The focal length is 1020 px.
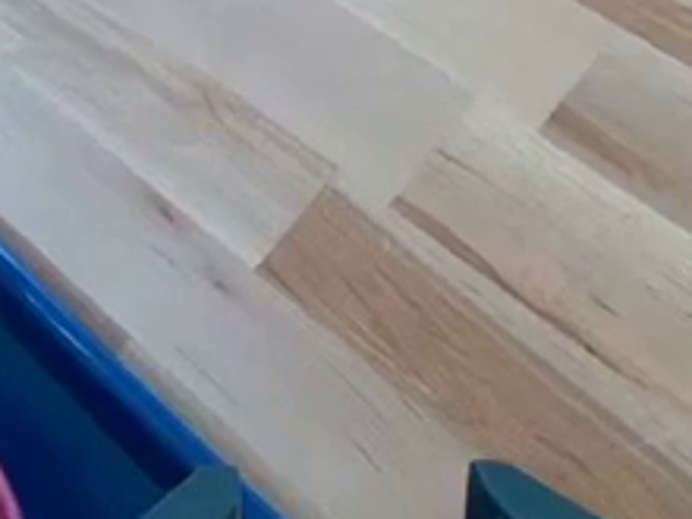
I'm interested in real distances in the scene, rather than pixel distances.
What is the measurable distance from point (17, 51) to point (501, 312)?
0.712 ft

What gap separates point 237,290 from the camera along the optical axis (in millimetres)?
342

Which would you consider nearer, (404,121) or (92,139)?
(404,121)

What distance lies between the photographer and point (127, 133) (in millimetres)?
373

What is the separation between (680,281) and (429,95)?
3.99 inches

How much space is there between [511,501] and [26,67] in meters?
0.345

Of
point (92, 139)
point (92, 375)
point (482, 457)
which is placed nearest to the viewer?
point (482, 457)

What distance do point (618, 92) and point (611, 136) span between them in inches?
0.59

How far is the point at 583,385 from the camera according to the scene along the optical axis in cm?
30.5

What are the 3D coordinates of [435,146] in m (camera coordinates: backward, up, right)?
(-0.342, 0.037, 0.029)

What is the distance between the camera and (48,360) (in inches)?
13.56

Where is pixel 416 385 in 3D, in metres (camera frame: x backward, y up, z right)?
(-0.317, -0.039, 0.021)

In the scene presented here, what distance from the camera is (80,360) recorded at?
1.080ft

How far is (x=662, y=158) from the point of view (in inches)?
12.69

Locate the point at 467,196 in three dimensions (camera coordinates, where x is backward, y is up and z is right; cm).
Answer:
(-33.3, 2.0, 3.8)

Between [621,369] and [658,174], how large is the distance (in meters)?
0.062

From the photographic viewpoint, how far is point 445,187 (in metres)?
0.336

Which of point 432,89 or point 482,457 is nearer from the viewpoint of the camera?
point 482,457

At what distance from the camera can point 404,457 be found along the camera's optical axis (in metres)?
0.310

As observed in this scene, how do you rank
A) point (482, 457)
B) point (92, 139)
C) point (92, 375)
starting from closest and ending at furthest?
point (482, 457), point (92, 375), point (92, 139)

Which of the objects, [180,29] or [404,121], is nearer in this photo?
[404,121]

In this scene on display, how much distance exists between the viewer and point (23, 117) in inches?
15.22

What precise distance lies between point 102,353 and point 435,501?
4.56 inches
